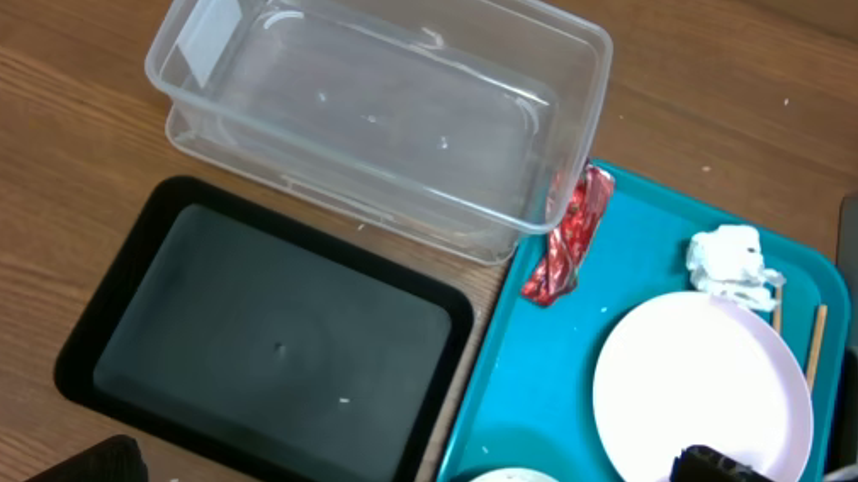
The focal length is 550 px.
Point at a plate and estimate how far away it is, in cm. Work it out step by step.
Location: (699, 374)
Opposite edges: (595, 412), (803, 379)
Size in the image = sqrt((803 - 595)**2 + (412 - 379)**2) = 211 px
Real size ~ 18.1 cm
Distance from the camera = focal length * real size / size in the image = 550 * 18.1 / 211 = 47.2 cm
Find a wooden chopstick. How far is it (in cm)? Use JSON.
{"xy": [823, 308], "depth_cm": 50.0}
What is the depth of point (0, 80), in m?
0.467
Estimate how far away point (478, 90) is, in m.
0.515
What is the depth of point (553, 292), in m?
0.471
